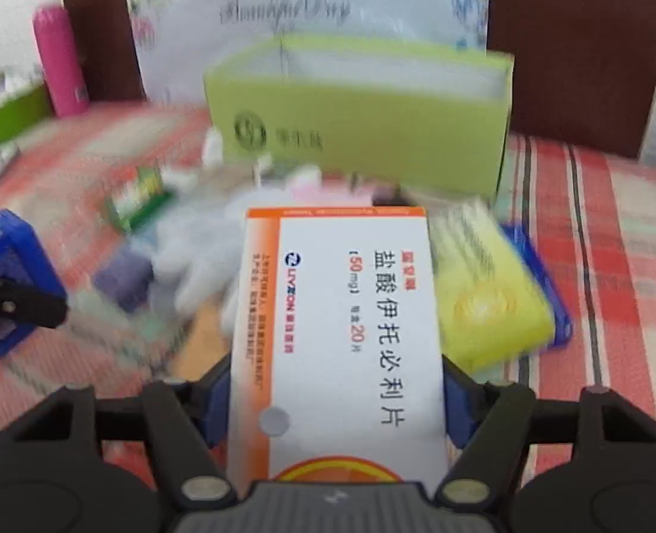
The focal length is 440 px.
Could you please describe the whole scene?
A gripper with black jaws is positioned around a white and orange box printed with Chinese text, in front of a table covered with a red plaid cloth. Behind it lie a yellow packet, a cluster of small blurred items and an open light green box. A pink bottle and a pale sheet with handwritten-style lettering are visible in the background.
Distance of the pink bottle near (61, 57) from the lens? (Unit: cm) Just the number.
54.8
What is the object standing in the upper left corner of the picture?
It is a pink bottle.
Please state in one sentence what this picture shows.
The picture shows a white and orange medicine box between the black jaws of a gripper, above a table with assorted items on it.
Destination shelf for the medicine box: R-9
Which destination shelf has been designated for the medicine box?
The designated destination shelf is R-9.
What is the true 3D distance from the point near (488, 290) to the pink bottle near (61, 57)? (Unit: cm) Just the number.
68.4
